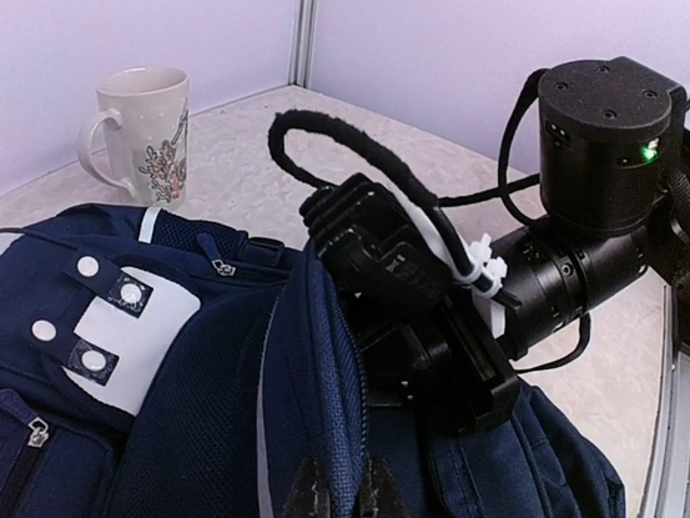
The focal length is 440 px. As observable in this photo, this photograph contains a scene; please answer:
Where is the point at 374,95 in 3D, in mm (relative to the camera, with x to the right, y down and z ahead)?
(58, -311, 801)

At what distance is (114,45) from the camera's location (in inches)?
19.49

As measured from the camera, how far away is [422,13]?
665 mm

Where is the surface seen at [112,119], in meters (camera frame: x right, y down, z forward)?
(-0.205, -0.124, 0.339)

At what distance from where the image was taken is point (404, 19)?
0.69 m

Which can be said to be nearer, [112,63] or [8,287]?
[8,287]

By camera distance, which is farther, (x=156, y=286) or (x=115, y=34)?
(x=115, y=34)

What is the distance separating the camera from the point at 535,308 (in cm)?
18.0

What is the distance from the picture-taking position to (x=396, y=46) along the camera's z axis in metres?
0.72

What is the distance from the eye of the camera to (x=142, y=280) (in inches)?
10.52

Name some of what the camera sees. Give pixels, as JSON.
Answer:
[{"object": "student bag", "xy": [174, 443]}]

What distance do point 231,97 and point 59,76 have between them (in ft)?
1.10

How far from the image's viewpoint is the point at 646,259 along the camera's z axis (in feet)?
0.61

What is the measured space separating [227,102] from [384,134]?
0.964 feet

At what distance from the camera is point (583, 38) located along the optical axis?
1.763 feet

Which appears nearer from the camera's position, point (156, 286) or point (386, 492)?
point (386, 492)

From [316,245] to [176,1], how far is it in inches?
23.81

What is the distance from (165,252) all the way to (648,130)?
0.30 m
